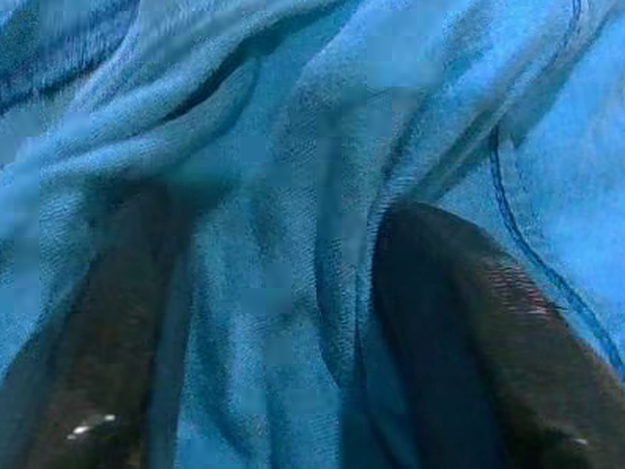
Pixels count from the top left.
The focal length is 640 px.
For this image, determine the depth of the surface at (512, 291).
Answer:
Approximately 7.4 centimetres.
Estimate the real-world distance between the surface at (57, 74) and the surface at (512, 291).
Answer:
Just about 7.4 centimetres.
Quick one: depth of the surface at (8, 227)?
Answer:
Its depth is about 8.8 centimetres.
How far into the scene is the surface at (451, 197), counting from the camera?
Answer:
The surface at (451, 197) sits about 11.2 centimetres away.
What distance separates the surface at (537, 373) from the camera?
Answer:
Roughly 6.6 centimetres from the viewpoint.
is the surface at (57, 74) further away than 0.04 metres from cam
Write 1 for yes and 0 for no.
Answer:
1
